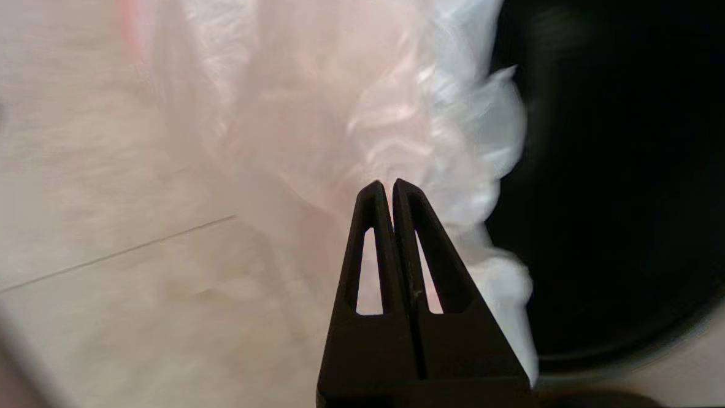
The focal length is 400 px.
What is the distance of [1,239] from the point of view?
15.58 inches

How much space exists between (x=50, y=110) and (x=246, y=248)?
0.230 m

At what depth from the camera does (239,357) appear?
48.8cm

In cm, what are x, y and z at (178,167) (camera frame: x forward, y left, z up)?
(41.3, 19.3, 3.8)

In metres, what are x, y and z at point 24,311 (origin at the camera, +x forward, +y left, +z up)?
(0.419, 0.366, -0.117)

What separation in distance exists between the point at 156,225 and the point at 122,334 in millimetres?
141

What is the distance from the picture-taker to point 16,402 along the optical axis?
42.7 cm

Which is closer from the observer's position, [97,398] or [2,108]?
[2,108]

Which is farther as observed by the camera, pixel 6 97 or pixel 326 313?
pixel 326 313

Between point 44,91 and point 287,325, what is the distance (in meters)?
0.350

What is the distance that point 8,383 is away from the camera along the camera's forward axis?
423 millimetres

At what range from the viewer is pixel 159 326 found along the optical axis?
45.5 centimetres

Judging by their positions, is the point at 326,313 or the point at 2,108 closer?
the point at 2,108

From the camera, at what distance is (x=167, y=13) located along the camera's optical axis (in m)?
0.366

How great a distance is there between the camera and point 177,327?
459 mm

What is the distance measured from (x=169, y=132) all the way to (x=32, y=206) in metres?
0.157

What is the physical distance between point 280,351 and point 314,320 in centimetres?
6.0

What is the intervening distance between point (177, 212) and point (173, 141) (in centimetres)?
7.6

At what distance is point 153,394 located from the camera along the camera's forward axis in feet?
1.569

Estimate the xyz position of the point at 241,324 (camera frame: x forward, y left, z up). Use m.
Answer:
(0.476, 0.147, -0.147)

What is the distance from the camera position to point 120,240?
1.379 feet
